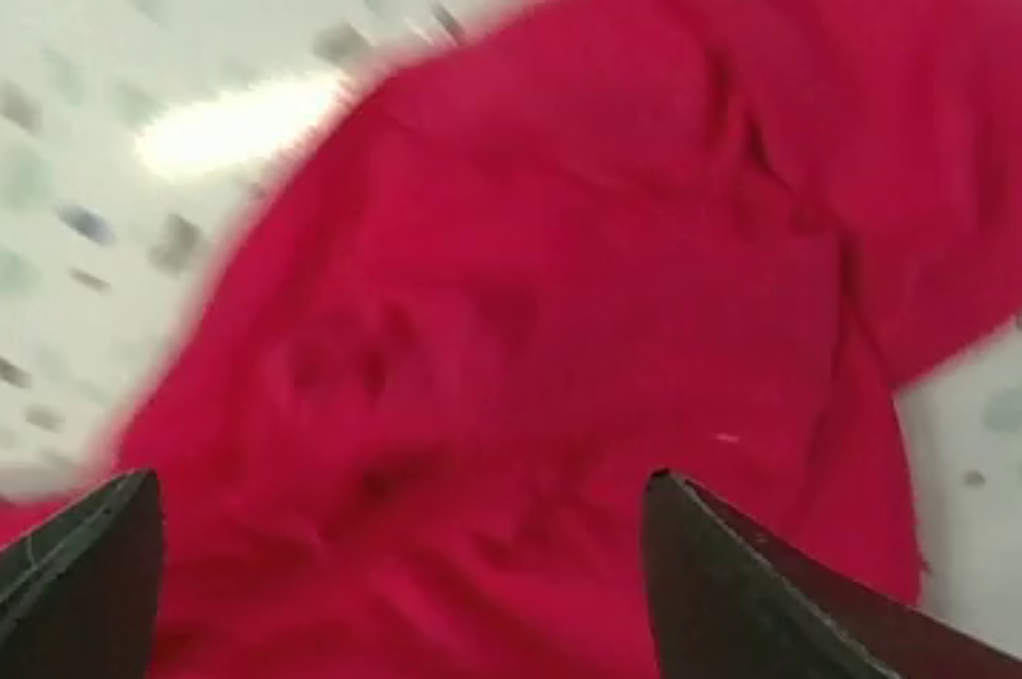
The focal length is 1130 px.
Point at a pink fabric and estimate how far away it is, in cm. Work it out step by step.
Pixel: (680, 215)
Edge pixels: (276, 201), (917, 574)
Span in the image = sqrt((917 - 276)^2 + (574 - 201)^2) = 742 px
Actual span: about 19.4 cm
Depth = focal length * actual span / span in the image = 1130 * 19.4 / 742 = 29.5 cm
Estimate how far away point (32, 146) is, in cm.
35.8
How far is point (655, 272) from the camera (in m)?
0.279
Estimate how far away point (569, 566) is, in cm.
30.8
